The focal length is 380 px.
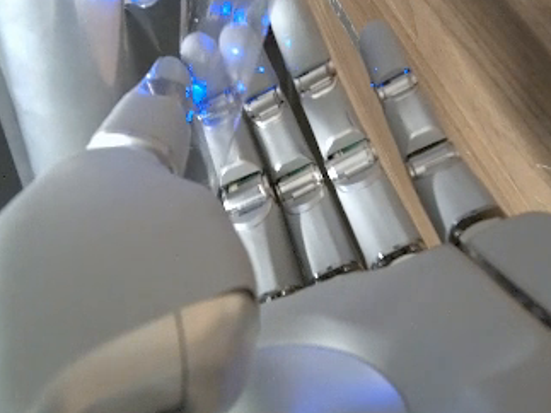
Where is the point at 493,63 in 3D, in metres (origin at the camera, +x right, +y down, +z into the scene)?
(0.117, -0.070, 0.198)

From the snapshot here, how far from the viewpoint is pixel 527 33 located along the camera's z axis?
0.170m

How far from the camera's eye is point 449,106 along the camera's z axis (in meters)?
0.252

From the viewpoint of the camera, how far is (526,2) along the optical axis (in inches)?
6.51

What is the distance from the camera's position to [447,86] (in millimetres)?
247

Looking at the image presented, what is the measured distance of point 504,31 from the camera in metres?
0.184

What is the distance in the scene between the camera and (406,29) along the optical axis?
27.5cm

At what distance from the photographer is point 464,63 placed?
0.726ft

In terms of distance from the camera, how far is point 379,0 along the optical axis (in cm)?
30.3

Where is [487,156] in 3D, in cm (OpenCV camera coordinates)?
(12.9, -2.9, 22.9)

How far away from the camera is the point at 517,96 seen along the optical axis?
0.619 feet
